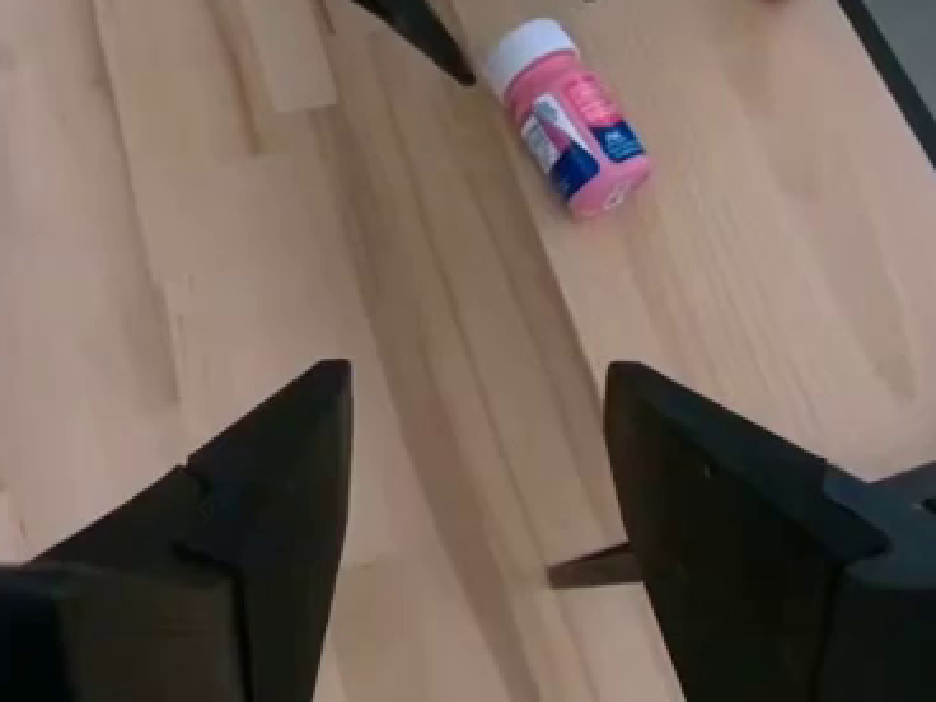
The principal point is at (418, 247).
in camera coordinates (x forward, y left, z up), what is the position of the pink bottle? use centimetres.
32.3, -6.7, 4.2
